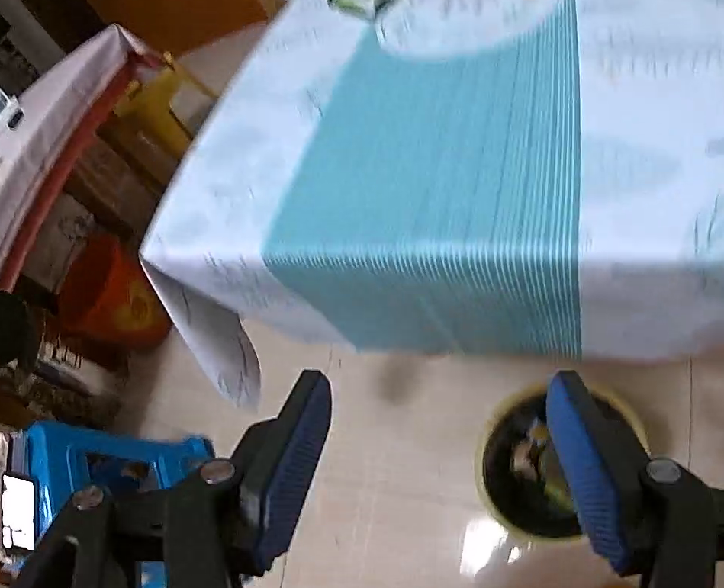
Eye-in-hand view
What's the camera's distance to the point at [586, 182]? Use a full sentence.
Looking through the camera, the point at [586, 182] is about 26.0 centimeters away.
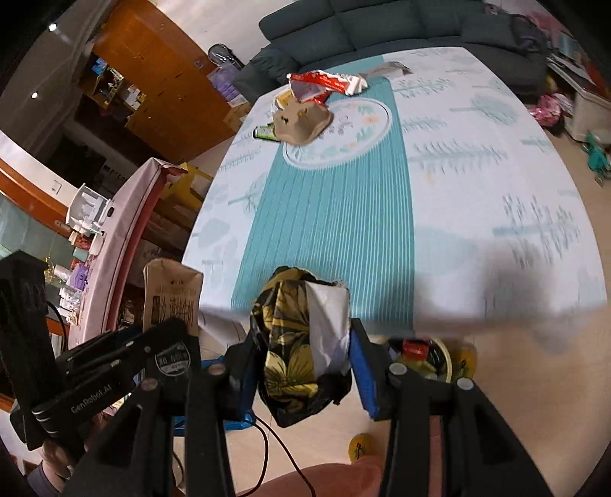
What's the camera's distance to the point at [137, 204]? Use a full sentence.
Looking through the camera, the point at [137, 204] is about 80.3 centimeters away.
